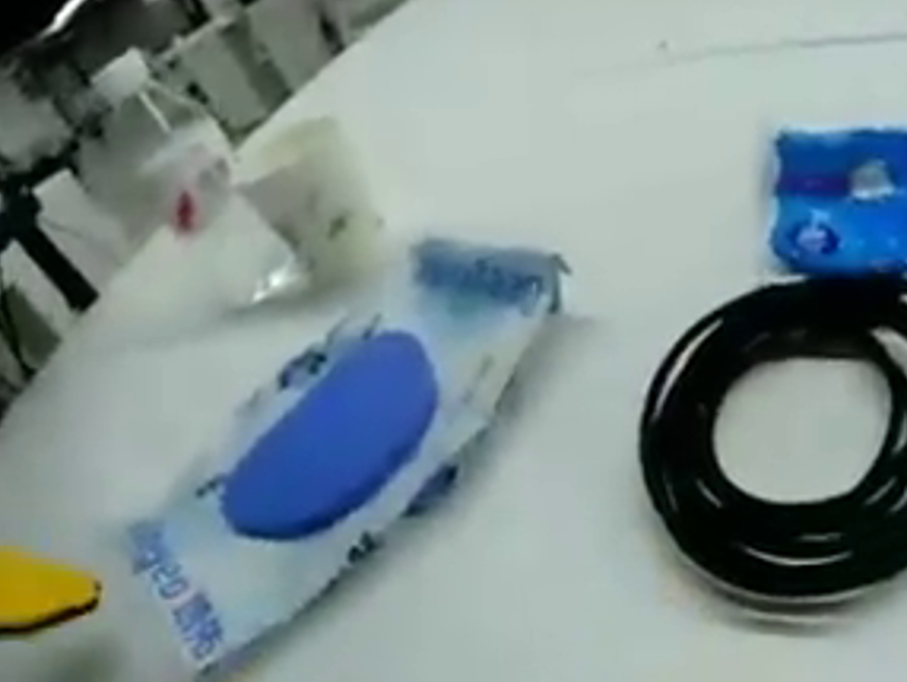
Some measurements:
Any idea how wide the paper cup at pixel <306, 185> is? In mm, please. 57
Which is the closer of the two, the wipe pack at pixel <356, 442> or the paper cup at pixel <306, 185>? wipe pack
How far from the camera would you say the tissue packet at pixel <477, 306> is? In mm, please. 282
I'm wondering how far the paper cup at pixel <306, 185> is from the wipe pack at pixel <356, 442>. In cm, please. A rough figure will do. 15
